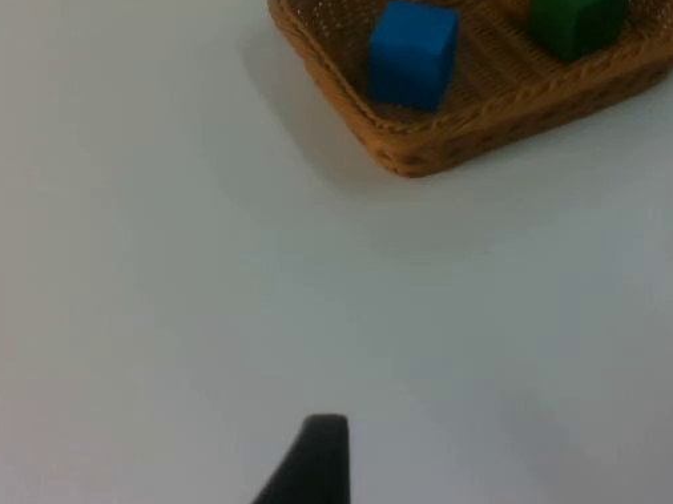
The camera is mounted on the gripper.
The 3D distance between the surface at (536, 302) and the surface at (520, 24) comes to 0.259 m.
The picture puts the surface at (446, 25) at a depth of 0.548 m.
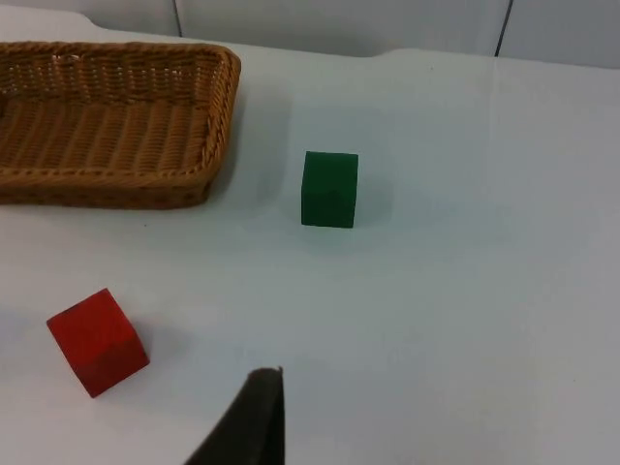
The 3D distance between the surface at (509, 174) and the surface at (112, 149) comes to 0.396 m.
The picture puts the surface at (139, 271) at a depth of 0.517 m.
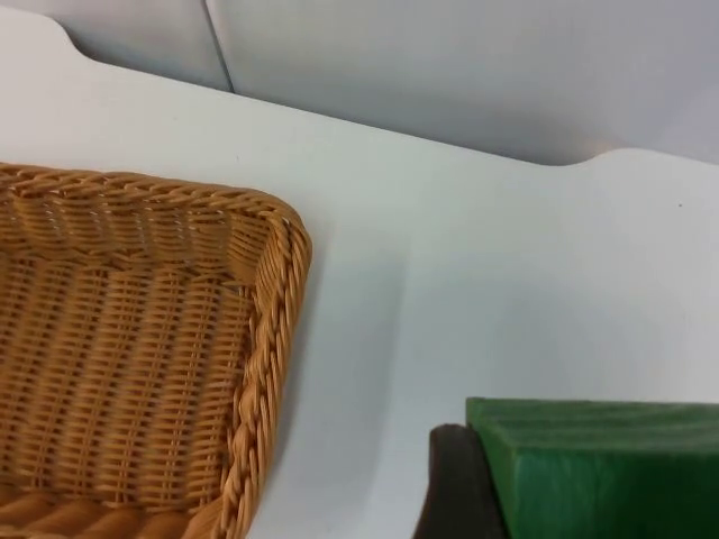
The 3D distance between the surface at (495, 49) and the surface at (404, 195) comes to 0.101 m.
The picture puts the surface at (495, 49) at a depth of 0.408 m.
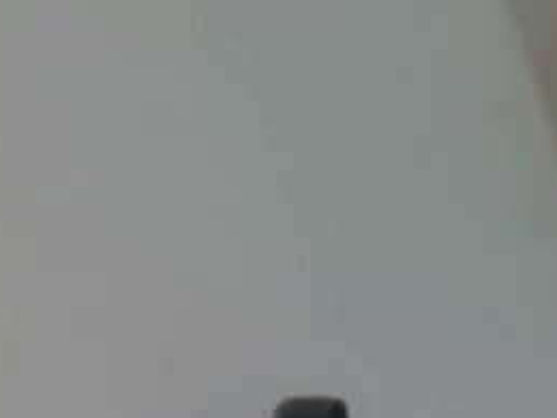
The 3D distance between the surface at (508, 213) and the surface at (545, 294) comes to 0.041 m.
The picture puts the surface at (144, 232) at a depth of 0.536 m.
